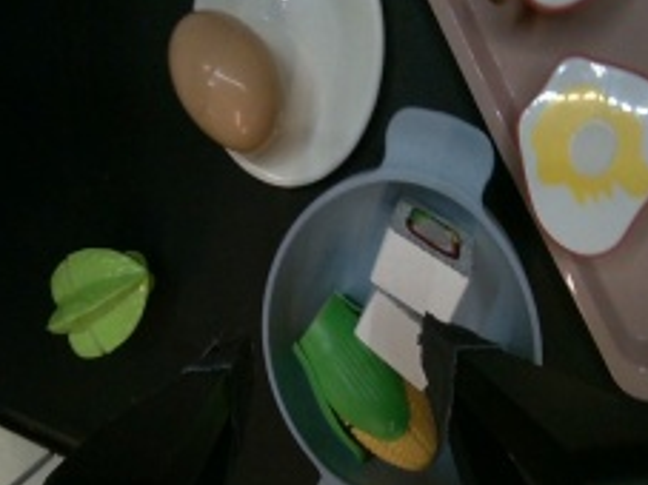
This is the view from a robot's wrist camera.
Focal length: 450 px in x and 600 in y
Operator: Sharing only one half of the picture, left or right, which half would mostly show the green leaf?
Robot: left
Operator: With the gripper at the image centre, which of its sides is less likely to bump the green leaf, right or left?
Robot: right
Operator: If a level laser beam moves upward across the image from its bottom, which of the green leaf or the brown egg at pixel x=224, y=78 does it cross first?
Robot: the green leaf
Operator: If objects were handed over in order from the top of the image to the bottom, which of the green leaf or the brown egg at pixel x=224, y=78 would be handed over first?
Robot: the brown egg
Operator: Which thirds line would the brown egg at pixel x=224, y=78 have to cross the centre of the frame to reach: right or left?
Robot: right
